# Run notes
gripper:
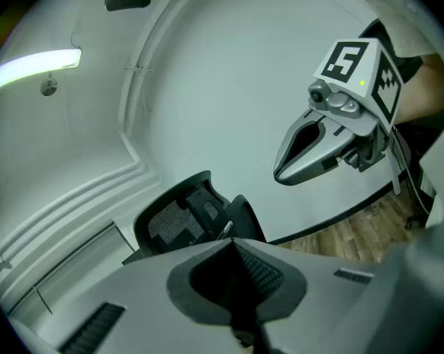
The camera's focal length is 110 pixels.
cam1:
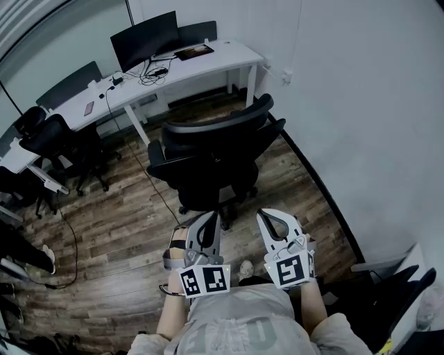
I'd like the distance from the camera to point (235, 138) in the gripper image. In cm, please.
About 114.3cm.
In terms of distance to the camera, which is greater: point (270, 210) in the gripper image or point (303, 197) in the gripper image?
Point (270, 210) in the gripper image.
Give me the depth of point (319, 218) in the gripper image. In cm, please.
About 93.7cm.
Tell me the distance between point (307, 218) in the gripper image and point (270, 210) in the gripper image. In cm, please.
About 42.5cm.
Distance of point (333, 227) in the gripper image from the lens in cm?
About 82.2cm.
